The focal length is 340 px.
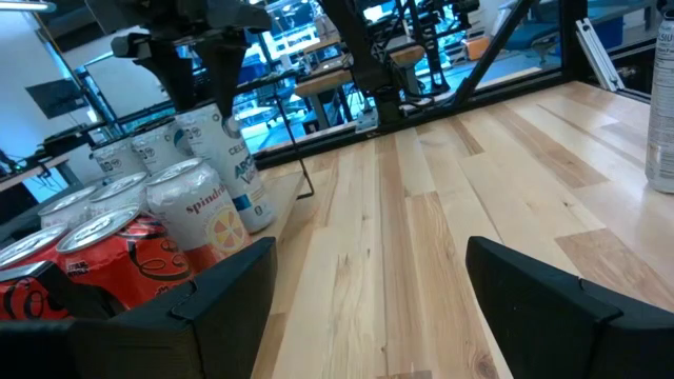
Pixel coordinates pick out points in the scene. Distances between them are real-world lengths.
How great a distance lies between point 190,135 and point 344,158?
1.137 feet

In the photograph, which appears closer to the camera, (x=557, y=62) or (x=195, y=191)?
(x=195, y=191)

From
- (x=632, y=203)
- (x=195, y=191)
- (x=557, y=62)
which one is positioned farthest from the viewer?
(x=557, y=62)

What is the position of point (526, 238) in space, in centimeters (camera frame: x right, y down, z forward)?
(17.8, 4.4, 32.4)

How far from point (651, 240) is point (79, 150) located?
293.0 centimetres

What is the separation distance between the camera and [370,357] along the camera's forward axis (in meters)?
0.268

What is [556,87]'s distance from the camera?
630mm

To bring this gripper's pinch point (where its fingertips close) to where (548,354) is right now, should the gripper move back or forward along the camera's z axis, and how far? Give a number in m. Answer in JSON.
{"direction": "back", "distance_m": 0.038}

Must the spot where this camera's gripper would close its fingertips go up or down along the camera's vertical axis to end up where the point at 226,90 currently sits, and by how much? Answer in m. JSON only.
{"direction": "up", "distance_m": 0.126}

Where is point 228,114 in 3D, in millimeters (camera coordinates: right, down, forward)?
(-119, -84, 364)

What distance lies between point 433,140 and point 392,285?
348mm

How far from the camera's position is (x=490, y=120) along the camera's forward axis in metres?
0.599

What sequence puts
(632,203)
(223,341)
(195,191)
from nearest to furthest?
(223,341) → (195,191) → (632,203)

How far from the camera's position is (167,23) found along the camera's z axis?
1.167 feet

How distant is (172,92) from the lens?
1.220ft

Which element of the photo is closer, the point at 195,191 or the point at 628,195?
the point at 195,191

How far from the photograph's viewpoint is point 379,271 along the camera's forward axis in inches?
13.90

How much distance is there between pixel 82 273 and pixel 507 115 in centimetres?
62.1

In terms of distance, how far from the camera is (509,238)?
33.2 cm

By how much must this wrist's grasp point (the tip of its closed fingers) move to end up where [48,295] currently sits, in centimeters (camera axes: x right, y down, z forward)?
(-15.6, 3.3, 6.0)

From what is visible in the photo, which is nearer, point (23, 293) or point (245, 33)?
point (23, 293)

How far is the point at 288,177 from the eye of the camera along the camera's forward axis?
0.553 meters

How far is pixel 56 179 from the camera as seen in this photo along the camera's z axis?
2.278 metres

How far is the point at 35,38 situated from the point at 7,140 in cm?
98.1

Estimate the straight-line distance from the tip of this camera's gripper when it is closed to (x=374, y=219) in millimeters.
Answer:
335

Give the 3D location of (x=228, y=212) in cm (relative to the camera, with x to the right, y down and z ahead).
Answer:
(-10.3, 1.8, 31.4)

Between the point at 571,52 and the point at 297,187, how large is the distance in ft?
1.822
